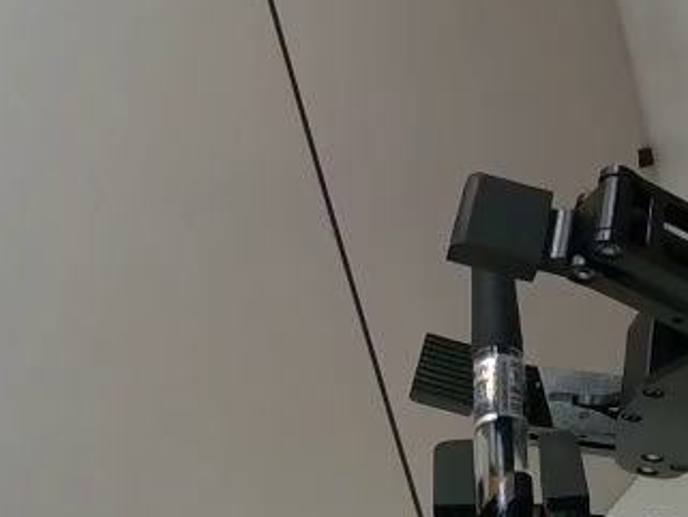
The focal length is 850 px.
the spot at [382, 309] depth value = 518 millimeters.
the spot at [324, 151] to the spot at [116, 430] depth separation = 95 millimeters.
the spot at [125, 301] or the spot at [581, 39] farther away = The spot at [581, 39].
